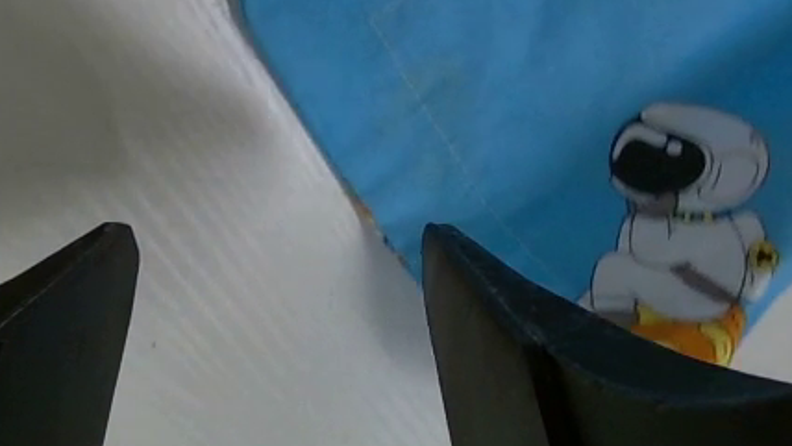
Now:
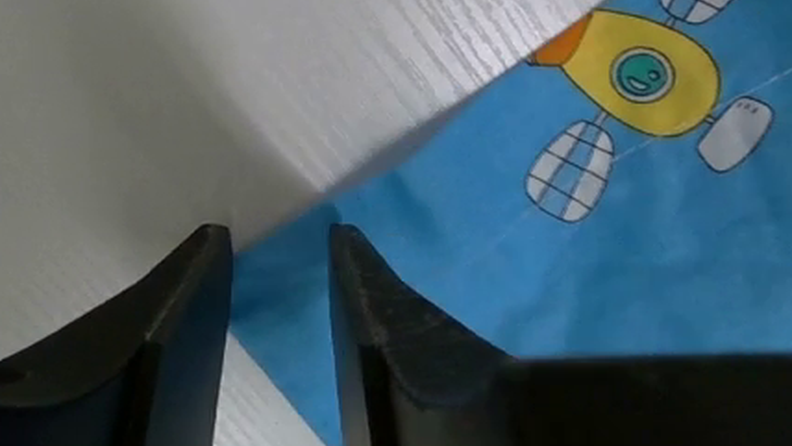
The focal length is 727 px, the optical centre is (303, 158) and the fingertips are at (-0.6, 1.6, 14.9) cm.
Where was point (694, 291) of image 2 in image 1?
out of view
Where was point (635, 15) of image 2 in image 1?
out of view
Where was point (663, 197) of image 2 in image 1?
out of view
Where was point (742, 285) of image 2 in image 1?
out of view
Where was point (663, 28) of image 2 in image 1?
out of view
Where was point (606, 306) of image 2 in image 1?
[562, 14]
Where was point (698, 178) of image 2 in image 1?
out of view
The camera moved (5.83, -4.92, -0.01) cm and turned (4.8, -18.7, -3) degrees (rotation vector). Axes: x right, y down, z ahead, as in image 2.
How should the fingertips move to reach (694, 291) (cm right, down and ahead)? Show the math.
Match in image 1: out of view, so can't triangulate
Depth by eye ≈ 14.9 cm
Right of the camera = (x - centre x) · depth / focal length = (694 - 303) · 14.9 / 727 = 8.0 cm
Down from the camera = (y - centre y) · depth / focal length = (291 - 158) · 14.9 / 727 = 2.7 cm
From the fingertips = (right, down, depth) - fingertips = (8.0, 2.7, 14.9) - (-0.6, 1.6, 14.9) = (8.6, 1.1, 0.0) cm
Between the fingers? no
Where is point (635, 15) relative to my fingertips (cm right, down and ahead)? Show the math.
Match in image 1: out of view, so can't triangulate
Depth by eye ≈ 14.0 cm
Right of the camera = (x - centre x) · depth / focal length = (635 - 303) · 14.0 / 727 = 6.4 cm
Down from the camera = (y - centre y) · depth / focal length = (15 - 158) · 14.0 / 727 = -2.8 cm
From the fingertips = (right, down, depth) - fingertips = (6.4, -2.8, 14.0) - (-0.6, 1.6, 14.9) = (7.0, -4.4, -0.9) cm
Between the fingers? no
